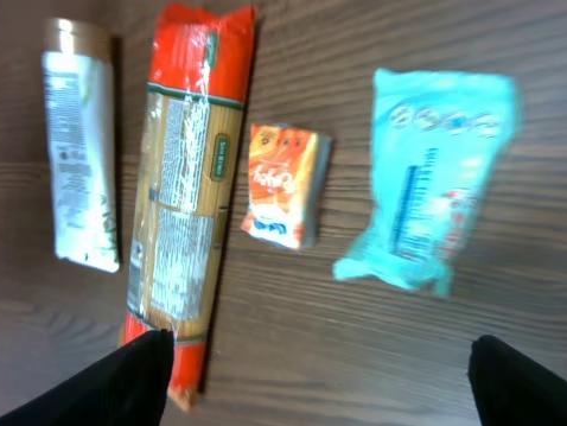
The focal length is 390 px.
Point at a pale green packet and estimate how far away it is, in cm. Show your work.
Pixel: (445, 113)
Edges: (405, 289), (452, 72)
Span in the image = sqrt((452 - 405)^2 + (289 - 72)^2) = 222 px
Physical span: about 12.4 cm
Depth = focal length * physical span / span in the image = 390 * 12.4 / 222 = 21.8 cm
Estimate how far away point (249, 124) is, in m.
0.29
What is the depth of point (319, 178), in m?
0.25
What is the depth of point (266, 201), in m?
0.25
